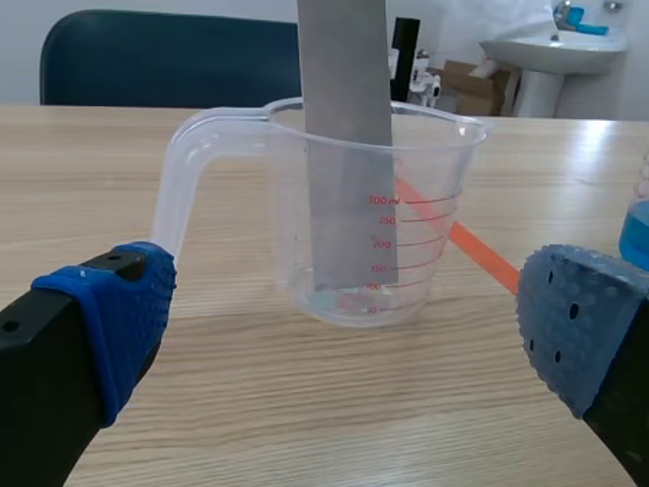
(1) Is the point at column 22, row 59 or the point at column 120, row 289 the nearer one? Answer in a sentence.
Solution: The point at column 120, row 289 is in front.
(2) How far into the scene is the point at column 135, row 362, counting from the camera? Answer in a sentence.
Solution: The depth is 0.110m.
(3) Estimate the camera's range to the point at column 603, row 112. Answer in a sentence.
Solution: I'd say 2.518m.
